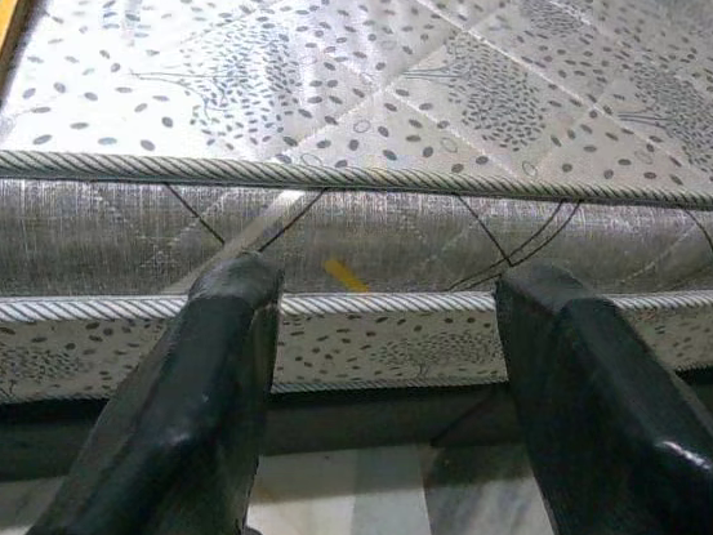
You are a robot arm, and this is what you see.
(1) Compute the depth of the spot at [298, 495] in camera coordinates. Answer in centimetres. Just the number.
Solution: 55.5
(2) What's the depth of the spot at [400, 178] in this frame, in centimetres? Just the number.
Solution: 25.9
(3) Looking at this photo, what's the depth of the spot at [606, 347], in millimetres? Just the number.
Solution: 67
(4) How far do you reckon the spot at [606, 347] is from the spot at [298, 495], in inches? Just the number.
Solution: 21.5
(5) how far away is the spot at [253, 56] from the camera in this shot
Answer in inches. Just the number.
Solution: 11.5
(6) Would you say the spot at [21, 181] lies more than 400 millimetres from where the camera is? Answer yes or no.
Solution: No
